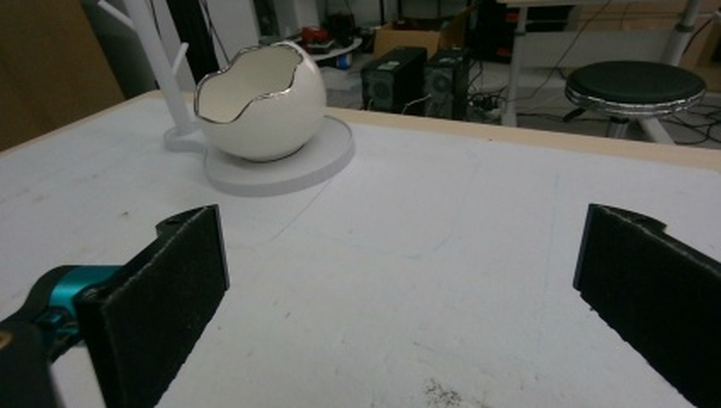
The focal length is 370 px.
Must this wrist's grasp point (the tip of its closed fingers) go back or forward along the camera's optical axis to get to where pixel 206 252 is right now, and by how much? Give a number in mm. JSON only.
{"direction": "back", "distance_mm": 28}

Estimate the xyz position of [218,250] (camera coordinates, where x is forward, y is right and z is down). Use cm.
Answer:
(9.0, -3.4, 1.1)

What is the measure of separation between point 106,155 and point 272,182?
0.899 ft

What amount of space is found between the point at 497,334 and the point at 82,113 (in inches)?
82.67

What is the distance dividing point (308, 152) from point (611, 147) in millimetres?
308

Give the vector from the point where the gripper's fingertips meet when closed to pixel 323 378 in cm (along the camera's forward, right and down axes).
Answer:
(9.2, -2.9, 9.0)

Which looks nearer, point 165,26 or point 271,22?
point 165,26

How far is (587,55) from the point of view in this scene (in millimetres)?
1959

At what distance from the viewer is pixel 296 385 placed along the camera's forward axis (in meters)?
0.20

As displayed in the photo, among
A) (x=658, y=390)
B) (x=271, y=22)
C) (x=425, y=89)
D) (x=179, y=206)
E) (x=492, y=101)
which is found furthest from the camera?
(x=271, y=22)

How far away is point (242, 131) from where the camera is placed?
0.34m

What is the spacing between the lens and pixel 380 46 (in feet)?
8.84

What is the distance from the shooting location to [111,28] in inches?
76.76

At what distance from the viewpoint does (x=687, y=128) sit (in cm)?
163.6

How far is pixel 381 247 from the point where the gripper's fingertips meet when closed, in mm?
174

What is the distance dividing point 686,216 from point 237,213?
36.5 cm

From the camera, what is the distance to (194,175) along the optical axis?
0.40 metres

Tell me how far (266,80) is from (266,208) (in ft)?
0.55

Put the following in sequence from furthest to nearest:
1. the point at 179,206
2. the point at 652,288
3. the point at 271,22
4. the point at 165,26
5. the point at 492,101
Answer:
the point at 271,22 > the point at 492,101 > the point at 165,26 > the point at 179,206 > the point at 652,288

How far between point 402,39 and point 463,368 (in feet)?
8.81

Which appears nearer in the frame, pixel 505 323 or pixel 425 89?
pixel 505 323

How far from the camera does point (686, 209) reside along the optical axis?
283 millimetres

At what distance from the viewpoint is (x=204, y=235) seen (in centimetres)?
8.3

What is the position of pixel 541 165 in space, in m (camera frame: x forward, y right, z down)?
(0.352, 0.173, -0.036)

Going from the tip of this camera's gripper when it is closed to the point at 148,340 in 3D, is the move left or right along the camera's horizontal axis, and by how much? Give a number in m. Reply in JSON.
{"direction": "left", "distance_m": 0.045}

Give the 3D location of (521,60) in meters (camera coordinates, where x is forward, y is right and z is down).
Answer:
(1.800, 0.788, -0.701)

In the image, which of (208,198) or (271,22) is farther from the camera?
(271,22)
